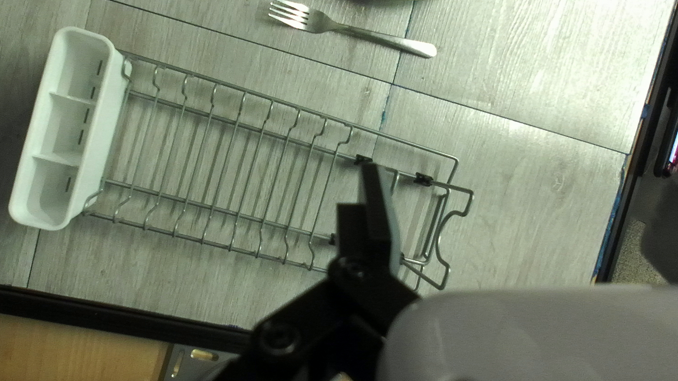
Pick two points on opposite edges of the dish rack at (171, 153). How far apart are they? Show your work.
Real span ≈ 40.5 cm
Edge pixels: (31, 121), (442, 230)
Span in the image = √((442 - 31)² + (230 - 121)²) = 425 px
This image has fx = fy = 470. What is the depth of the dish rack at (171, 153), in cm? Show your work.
Distance from the camera = focal length × real span / span in the image = 470 × 40.5 / 425 = 44.8 cm
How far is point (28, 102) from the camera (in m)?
0.448
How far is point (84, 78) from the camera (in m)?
0.439
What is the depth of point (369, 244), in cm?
11.1
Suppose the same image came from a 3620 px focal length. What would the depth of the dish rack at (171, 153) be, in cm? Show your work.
Distance from the camera = focal length × real span / span in the image = 3620 × 40.5 / 425 = 345.0 cm
